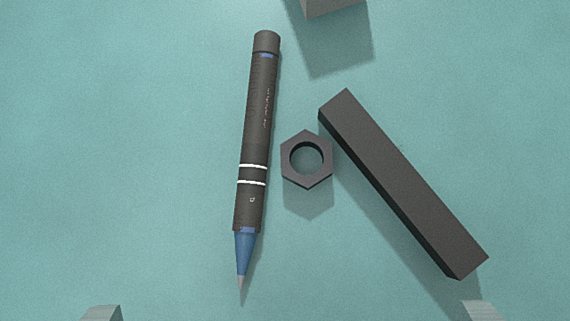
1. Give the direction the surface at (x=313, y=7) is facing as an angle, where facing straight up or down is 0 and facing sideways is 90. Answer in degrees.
90
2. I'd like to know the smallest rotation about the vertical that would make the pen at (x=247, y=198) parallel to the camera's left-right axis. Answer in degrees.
84
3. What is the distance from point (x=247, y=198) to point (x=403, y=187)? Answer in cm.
6
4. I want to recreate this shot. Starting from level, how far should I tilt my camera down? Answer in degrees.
81
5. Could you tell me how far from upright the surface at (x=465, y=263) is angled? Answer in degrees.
90
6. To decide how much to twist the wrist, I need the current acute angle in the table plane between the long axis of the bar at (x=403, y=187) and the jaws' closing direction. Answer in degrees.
53
